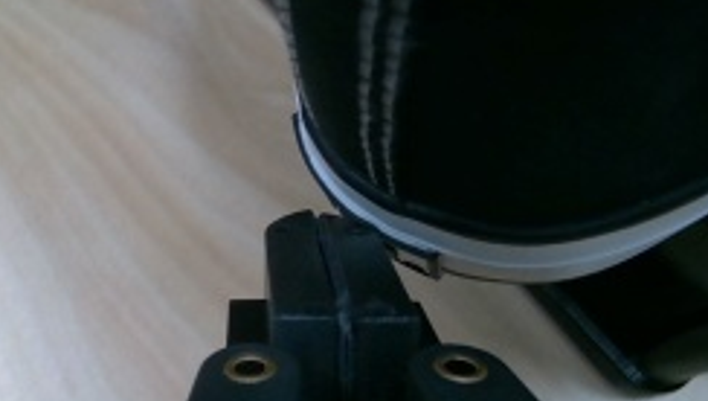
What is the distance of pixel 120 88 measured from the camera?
236 millimetres

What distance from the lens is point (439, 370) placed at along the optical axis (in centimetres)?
7.4

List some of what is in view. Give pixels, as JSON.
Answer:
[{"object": "sneaker", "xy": [581, 59]}]

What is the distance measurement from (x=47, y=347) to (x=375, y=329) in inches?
6.24

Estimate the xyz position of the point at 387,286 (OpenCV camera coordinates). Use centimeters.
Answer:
(0.4, 1.2, 8.9)

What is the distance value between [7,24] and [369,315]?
0.231 m

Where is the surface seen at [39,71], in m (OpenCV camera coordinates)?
(-0.124, -0.051, 0.235)

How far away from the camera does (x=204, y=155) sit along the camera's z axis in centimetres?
23.0

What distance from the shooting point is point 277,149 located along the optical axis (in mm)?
234

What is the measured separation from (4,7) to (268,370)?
0.239 m

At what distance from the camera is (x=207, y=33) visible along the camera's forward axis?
250 mm

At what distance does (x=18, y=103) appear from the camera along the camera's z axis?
0.749 ft

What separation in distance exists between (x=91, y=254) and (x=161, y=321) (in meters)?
0.035

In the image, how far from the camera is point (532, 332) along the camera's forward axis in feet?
0.717

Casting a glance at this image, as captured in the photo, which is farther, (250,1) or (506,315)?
(250,1)

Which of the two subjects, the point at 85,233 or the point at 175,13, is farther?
the point at 175,13

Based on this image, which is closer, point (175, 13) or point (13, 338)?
point (13, 338)

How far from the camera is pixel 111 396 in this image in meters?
0.193
